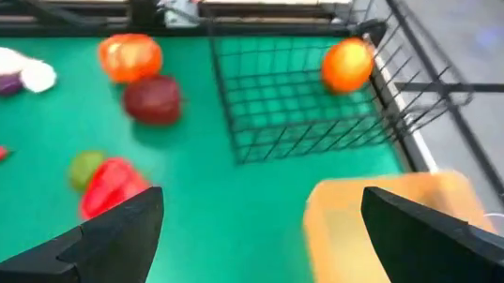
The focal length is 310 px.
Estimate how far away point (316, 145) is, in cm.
43.1
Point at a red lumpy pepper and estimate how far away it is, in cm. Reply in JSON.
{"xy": [116, 183], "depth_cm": 30.7}
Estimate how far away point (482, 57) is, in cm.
199.6
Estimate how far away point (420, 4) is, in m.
2.270
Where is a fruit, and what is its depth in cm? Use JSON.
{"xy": [152, 94], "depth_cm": 37.6}
